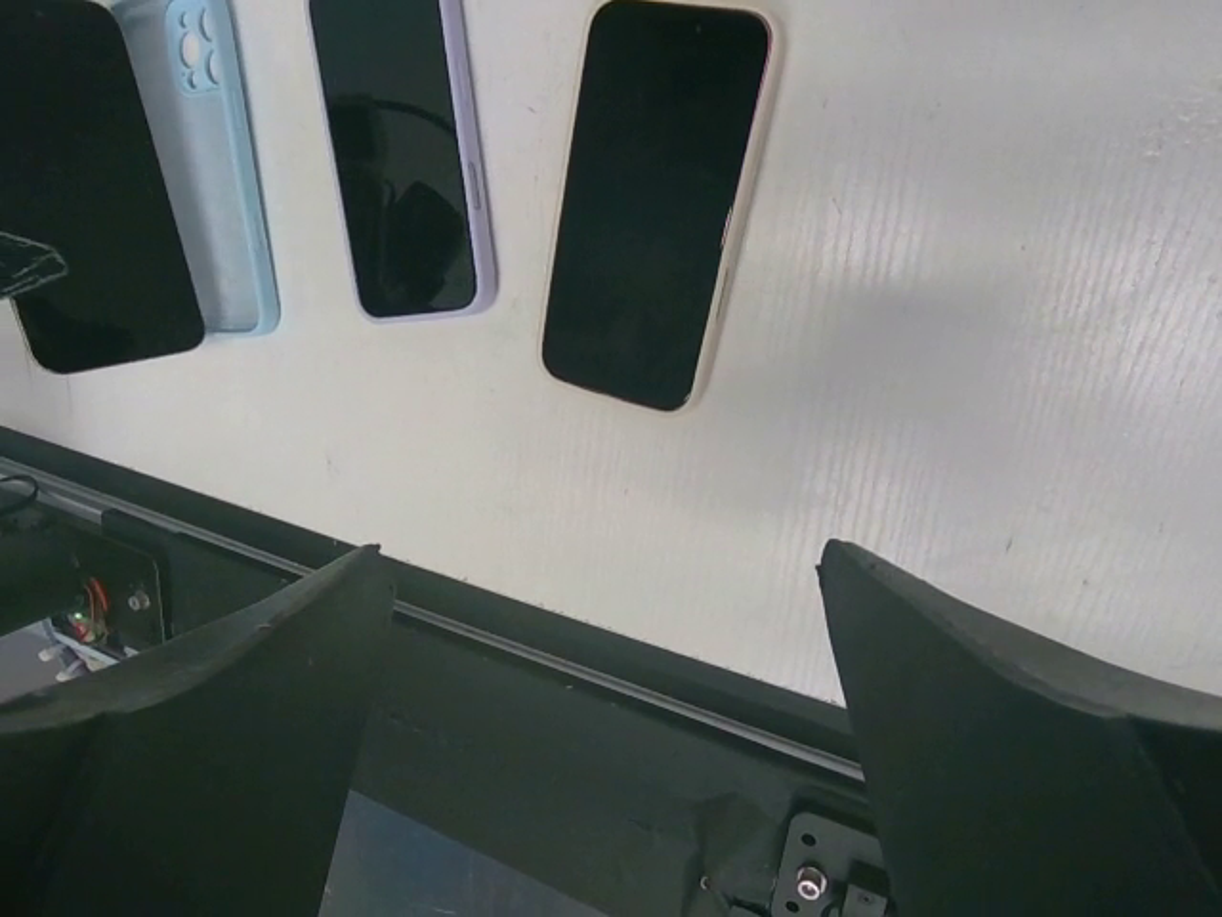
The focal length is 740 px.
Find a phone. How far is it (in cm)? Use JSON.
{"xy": [673, 75], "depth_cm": 27.3}
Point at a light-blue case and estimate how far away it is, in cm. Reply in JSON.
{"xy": [184, 56], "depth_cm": 37.3}
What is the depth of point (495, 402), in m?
0.35
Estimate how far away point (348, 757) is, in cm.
12.3
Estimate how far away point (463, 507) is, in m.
0.37
